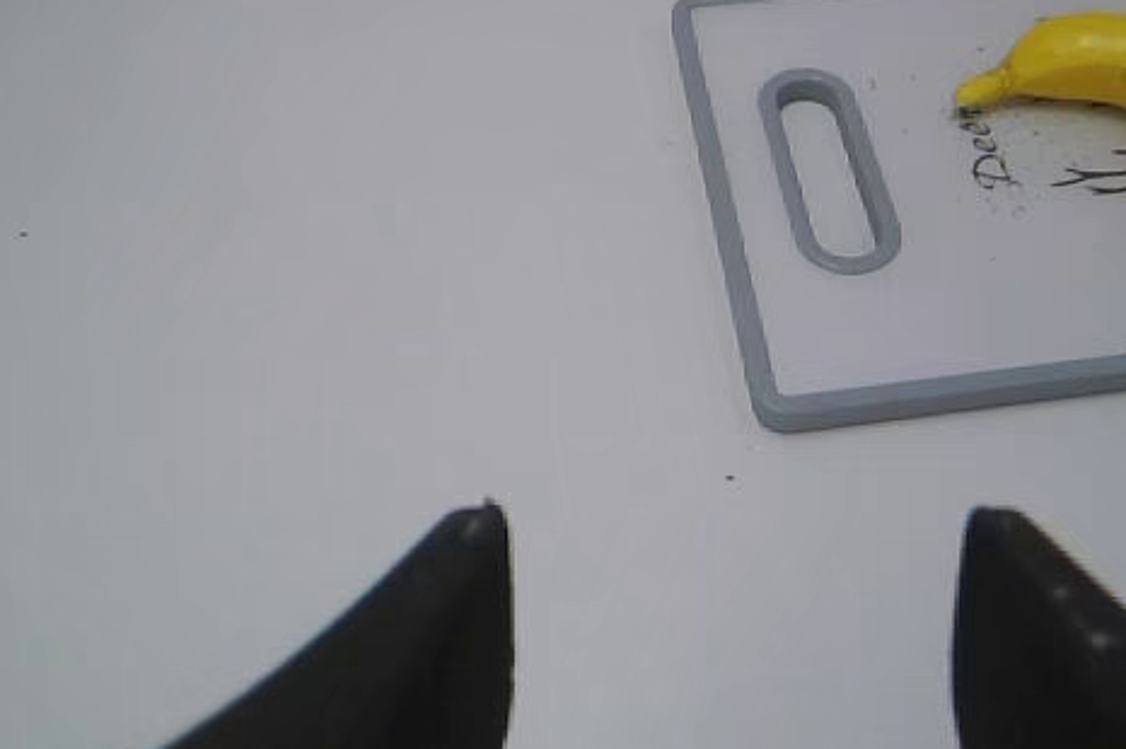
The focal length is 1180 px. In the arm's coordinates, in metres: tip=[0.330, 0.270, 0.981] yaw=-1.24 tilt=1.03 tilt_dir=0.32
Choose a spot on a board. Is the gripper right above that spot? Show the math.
Board: pixel (900, 368)
Spot straight below the gripper: below the image
Gap right in the image ≈ 0.067 m
Gap up in the image ≈ 0.181 m
Image right, in the arm's axes = (cos(yaw), sin(yaw)) = (cos(-1.24), sin(-1.24)) = (0.325, -0.946)
Image up, in the arm's axes = (-sin(yaw), cos(yaw)) = (0.946, 0.325)
Move = gap right × image right + gap up × image up = 0.067 × (0.325, -0.946) + 0.181 × (0.946, 0.325) = (0.193, -0.005) m
Target = tip + move = (0.330, 0.270) + (0.193, -0.005) = (0.523, 0.265) m
Length of the move = √(0.193² + (-0.005)²) = 0.193 m
Lined up (within 0.02 m)? 0.193 ≥ 0.02, so no
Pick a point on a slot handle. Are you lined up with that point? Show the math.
Slot handle: pixel (825, 172)
Spot straight below the gripper: below the image
Gap right in the image ≈ 0.046 m
Gap up in the image ≈ 0.277 m
Image right, in the arm's axes = (cos(yaw), sin(yaw)) = (cos(-1.24), sin(-1.24)) = (0.325, -0.946)
Image up, in the arm's axes = (-sin(yaw), cos(yaw)) = (0.946, 0.325)
Move = gap right × image right + gap up × image up = 0.046 × (0.325, -0.946) + 0.277 × (0.946, 0.325) = (0.277, 0.047) m
Target = tip + move = (0.330, 0.270) + (0.277, 0.047) = (0.607, 0.317) m
Length of the move = √(0.277² + 0.047²) = 0.281 m
Lined up (within 0.02 m)? 0.281 ≥ 0.02, so no
